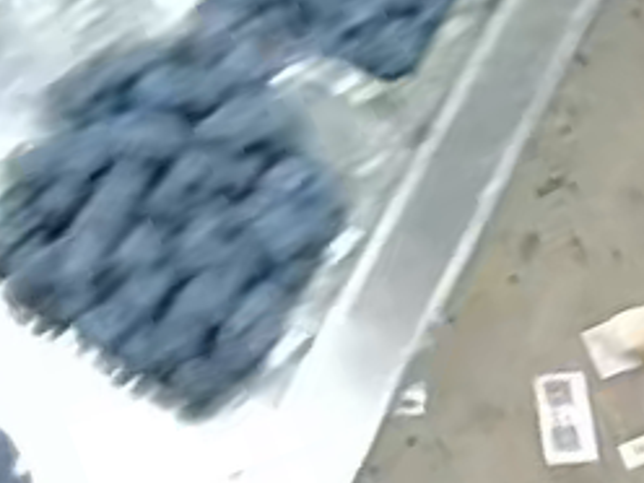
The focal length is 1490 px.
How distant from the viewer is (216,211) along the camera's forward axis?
18.19 inches

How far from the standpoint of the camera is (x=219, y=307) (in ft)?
1.49

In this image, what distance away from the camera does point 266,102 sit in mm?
476

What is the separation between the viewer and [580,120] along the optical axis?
137.5 centimetres

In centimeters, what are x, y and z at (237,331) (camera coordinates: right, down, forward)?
(-2.6, 2.7, 45.6)

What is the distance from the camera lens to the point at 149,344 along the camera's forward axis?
1.484 feet

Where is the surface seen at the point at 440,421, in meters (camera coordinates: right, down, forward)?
(0.101, 0.153, 1.297)

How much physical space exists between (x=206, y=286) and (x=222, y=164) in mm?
40

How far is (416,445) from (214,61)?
0.85 metres

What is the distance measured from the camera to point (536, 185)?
136.0 centimetres

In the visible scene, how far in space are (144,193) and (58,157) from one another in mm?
29

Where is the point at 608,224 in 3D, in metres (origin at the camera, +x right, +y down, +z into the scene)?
(0.259, -0.016, 1.357)

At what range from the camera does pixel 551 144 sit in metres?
1.37

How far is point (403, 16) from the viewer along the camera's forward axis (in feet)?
1.64

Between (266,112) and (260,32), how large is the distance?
0.091 ft

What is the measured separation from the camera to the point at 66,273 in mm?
446
